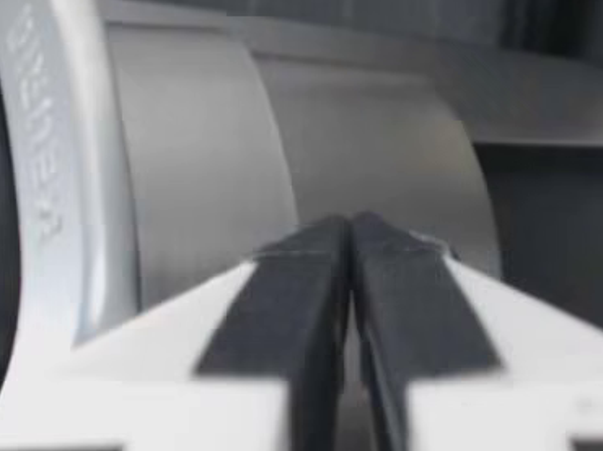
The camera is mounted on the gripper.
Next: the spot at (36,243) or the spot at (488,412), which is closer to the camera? The spot at (488,412).
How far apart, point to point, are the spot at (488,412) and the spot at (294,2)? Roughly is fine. 39 cm.
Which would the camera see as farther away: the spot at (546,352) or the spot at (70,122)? The spot at (70,122).
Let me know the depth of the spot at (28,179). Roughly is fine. 17 cm.
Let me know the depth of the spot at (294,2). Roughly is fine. 44 cm.
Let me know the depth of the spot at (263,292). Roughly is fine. 9 cm.
